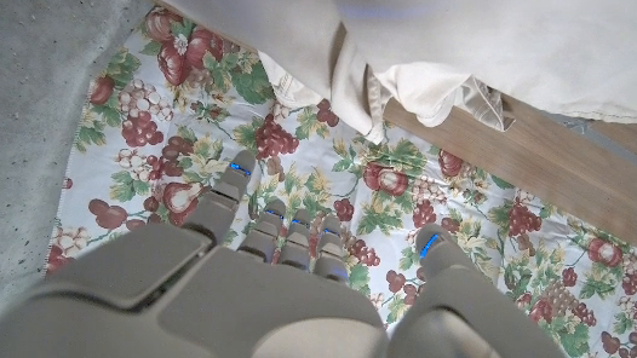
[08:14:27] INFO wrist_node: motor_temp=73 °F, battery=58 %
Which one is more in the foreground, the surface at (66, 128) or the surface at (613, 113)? surface at (613, 113)
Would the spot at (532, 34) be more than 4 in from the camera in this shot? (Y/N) Y
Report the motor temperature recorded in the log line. The recorded motor temperature is 73 °F.
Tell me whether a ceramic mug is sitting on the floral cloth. No, there is no mug on the floral cloth.
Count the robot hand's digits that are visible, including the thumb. Five digits of the robot hand are visible.
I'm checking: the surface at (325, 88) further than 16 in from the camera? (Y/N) N
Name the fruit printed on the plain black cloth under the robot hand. The cloth is white and floral, not plain black.
